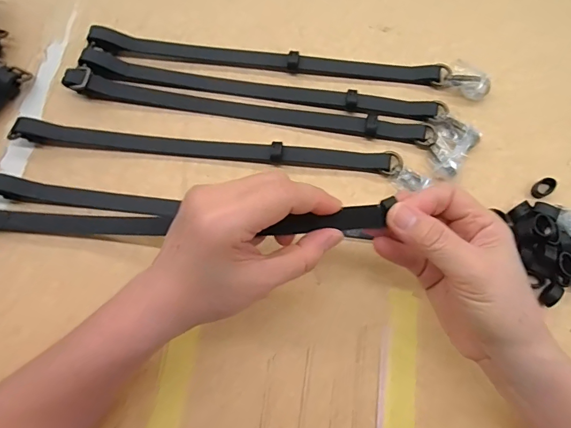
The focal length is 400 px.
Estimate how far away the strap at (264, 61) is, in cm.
38.2
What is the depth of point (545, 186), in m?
0.35
